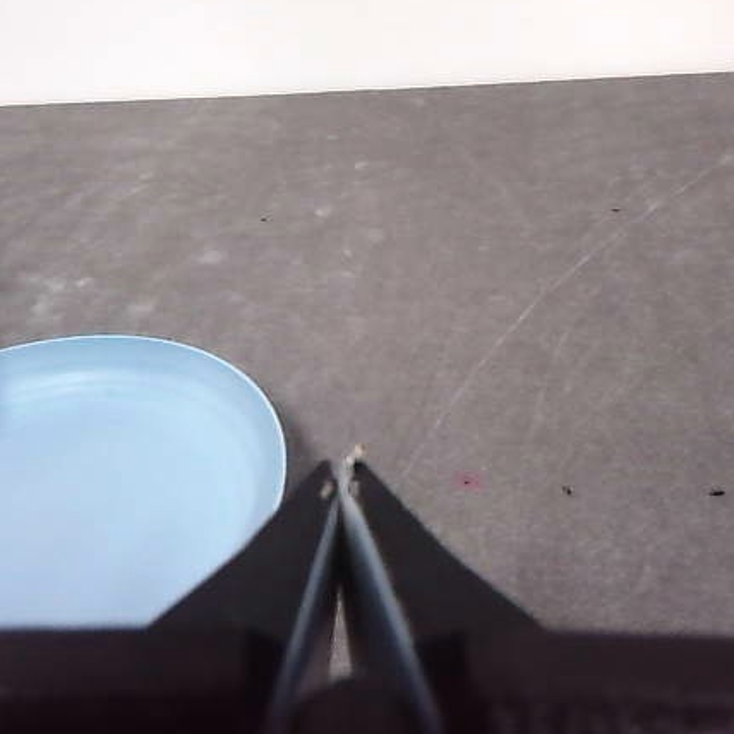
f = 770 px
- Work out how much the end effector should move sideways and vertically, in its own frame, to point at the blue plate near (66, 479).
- left: 0.111 meters, then down: 0.098 meters
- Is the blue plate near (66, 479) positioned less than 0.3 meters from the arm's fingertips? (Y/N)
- Y
